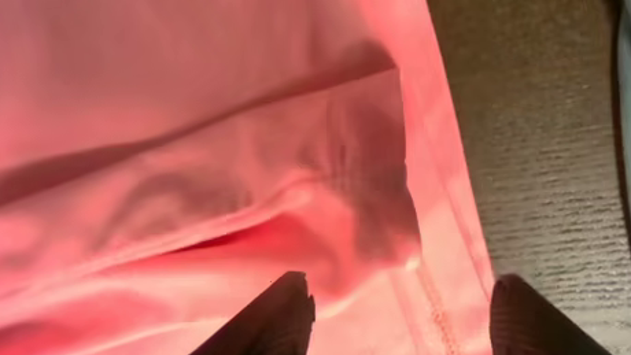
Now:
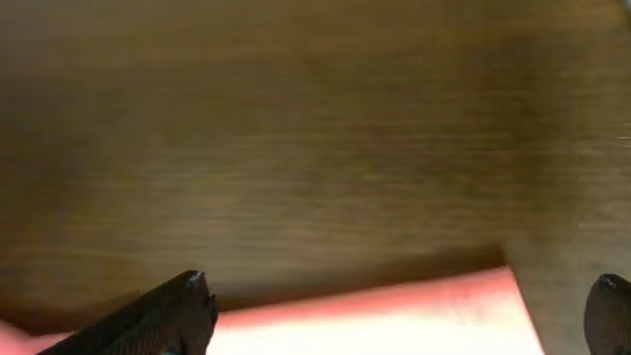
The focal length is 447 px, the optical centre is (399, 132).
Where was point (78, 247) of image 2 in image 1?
out of view
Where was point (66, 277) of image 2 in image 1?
out of view
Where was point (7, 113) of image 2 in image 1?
out of view
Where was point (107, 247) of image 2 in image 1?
out of view
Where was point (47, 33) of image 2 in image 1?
out of view
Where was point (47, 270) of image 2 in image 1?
out of view
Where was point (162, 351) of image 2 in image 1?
on the gripper
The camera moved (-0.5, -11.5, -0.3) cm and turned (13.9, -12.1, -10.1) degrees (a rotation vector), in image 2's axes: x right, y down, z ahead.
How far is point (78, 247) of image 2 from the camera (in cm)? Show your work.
Match in image 1: out of view, so can't triangulate
Depth: about 17.6 cm
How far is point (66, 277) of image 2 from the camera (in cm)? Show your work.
Match in image 1: out of view, so can't triangulate
Depth: about 17.7 cm
